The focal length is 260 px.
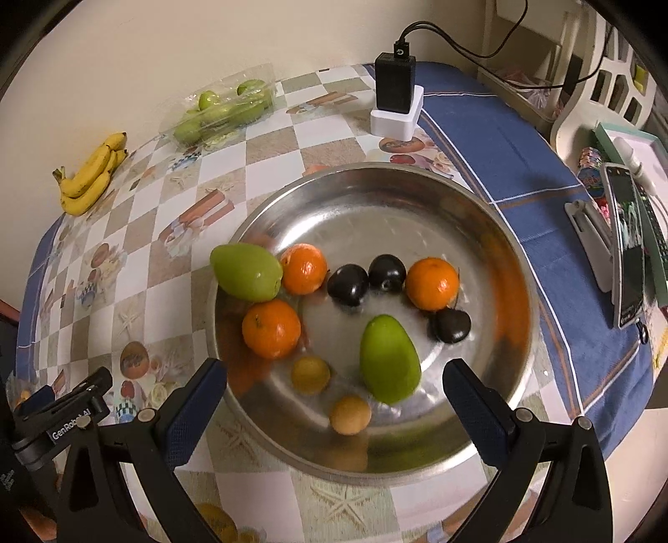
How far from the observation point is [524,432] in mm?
51

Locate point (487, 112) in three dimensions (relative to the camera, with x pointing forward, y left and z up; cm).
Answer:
(26.5, -23.2, 26.2)

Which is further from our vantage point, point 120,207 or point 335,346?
point 120,207

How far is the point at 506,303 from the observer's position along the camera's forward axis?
6.15 inches

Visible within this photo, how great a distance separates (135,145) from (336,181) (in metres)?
0.515

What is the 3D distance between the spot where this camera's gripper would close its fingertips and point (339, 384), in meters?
0.050

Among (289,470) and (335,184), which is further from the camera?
(335,184)

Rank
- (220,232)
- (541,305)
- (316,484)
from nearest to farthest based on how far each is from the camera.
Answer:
1. (316,484)
2. (541,305)
3. (220,232)

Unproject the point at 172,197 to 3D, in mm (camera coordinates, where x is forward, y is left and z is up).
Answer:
(269, 208, 116)

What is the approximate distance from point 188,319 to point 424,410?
0.207 metres

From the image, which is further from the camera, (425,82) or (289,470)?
(425,82)

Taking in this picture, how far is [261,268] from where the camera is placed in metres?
0.155

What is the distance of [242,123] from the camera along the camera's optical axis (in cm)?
29.9

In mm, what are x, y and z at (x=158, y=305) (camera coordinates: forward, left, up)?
(215, 175, -18)

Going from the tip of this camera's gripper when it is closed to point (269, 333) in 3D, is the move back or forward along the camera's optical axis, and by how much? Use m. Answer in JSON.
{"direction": "forward", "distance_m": 0.027}

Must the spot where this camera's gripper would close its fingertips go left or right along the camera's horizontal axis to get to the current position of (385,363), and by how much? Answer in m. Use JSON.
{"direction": "right", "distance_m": 0.029}

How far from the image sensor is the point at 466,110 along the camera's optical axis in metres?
0.268

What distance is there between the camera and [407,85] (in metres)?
0.192

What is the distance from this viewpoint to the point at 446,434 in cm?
13.2

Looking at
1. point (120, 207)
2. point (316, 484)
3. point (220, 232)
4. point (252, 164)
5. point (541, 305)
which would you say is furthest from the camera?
point (120, 207)

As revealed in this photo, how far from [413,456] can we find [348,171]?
8.44 inches

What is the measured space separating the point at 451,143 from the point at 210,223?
0.285m

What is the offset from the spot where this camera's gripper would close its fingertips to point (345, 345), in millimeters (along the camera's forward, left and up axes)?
(49, -8, -5)

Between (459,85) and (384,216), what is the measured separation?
358mm

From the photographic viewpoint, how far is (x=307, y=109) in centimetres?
30.0

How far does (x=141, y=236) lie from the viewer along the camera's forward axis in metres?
0.256

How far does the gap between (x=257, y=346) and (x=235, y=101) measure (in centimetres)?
31.3
